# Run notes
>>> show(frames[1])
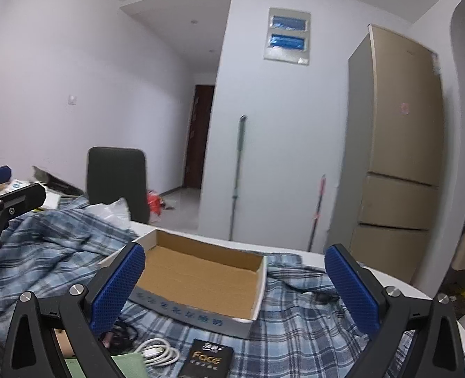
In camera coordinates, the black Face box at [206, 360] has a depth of 174 millimeters.
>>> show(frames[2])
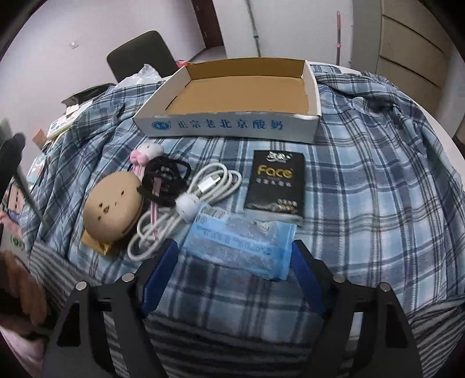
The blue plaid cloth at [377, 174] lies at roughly 144 millimeters from the camera.
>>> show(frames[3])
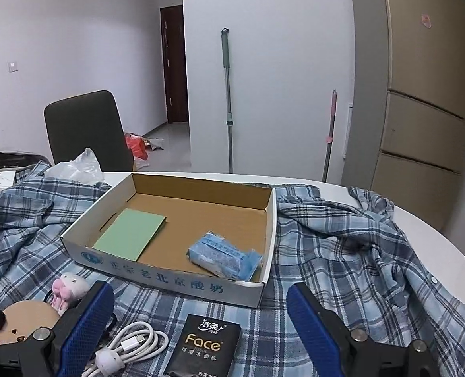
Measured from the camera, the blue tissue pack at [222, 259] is 248 millimeters away.
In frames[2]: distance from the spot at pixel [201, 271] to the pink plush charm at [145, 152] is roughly 149 millimeters
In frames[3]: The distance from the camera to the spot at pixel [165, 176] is 386 millimeters.
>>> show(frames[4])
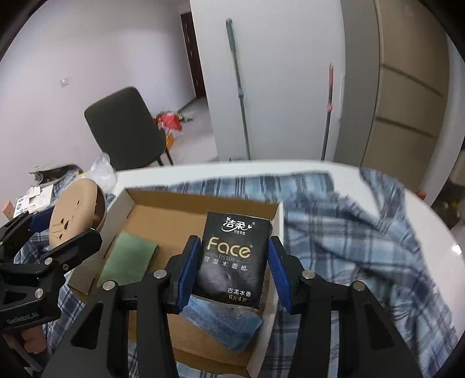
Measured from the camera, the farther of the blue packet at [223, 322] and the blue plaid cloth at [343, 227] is the blue plaid cloth.
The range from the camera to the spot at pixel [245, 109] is 1143 millimeters.
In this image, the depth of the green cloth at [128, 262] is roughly 196 millimeters.
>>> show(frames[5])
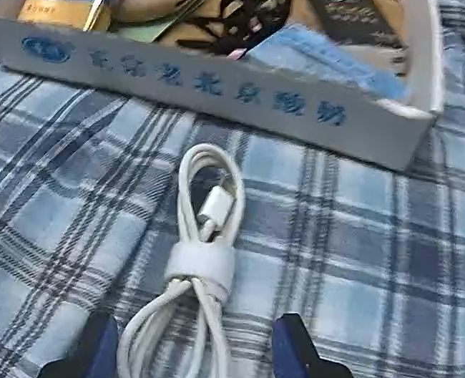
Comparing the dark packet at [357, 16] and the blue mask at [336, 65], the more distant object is the dark packet.
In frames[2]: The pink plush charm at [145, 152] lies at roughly 193 millimeters from the camera.
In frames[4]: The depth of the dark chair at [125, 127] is 817 millimeters.
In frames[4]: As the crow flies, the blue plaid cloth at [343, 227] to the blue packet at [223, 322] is 165 millimeters.
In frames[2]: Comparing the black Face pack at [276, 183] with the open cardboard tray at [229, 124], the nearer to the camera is the black Face pack.
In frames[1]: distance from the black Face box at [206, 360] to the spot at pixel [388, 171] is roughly 1070 millimeters
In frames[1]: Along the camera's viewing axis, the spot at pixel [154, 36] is 2261 millimeters out.
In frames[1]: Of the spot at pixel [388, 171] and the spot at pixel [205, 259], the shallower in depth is the spot at pixel [205, 259].
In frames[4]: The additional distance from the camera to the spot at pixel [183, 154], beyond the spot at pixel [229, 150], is 532 millimeters.
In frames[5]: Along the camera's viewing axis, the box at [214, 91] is 200 millimeters out.
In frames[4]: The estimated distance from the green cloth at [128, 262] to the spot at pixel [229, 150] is 1307 millimeters.
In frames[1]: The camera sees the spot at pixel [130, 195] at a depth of 1128 millimeters.
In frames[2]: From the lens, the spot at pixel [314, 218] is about 142 millimeters away.
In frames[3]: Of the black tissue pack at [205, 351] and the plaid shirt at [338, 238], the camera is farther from the plaid shirt.
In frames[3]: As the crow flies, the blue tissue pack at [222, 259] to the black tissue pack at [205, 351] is 103 millimeters.
